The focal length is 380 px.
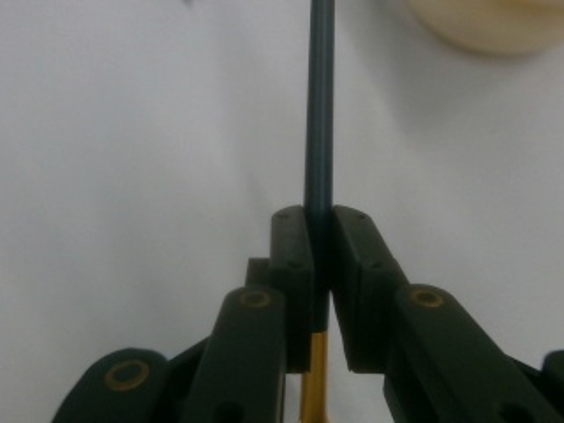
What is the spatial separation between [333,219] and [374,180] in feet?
0.24

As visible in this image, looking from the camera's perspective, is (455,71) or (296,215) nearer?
(296,215)

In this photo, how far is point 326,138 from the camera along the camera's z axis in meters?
0.09

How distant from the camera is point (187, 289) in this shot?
6.05 inches

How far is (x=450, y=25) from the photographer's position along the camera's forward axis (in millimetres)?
142

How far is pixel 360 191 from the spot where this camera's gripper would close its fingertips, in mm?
55

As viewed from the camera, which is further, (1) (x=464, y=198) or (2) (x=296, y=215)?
(1) (x=464, y=198)

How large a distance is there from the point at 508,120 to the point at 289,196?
99 mm

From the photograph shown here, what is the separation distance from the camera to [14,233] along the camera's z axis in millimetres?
151

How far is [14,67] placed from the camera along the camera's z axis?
15.3 cm

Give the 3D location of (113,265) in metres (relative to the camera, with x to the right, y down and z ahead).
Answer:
(-0.067, 0.022, 0.153)

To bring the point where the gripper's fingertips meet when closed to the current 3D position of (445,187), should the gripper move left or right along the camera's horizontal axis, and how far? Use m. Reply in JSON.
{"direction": "right", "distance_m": 0.060}

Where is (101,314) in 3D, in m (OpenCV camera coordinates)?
(-0.072, 0.041, 0.152)

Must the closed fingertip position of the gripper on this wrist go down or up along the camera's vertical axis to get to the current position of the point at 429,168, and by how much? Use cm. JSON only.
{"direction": "up", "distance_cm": 2.7}

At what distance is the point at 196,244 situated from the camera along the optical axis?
0.507 feet

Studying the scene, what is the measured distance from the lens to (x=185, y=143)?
0.510 feet

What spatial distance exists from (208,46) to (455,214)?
124mm

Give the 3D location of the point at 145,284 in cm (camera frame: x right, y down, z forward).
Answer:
(-5.5, 2.9, 15.3)

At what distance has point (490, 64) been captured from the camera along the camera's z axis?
0.16m

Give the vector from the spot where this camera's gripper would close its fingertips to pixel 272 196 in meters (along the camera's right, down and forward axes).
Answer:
(-0.013, -0.015, 0.044)

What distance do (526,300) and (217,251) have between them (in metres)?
0.13

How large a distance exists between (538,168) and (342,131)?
3.37 inches

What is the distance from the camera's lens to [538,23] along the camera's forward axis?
133 mm

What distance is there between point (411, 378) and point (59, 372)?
0.14 m
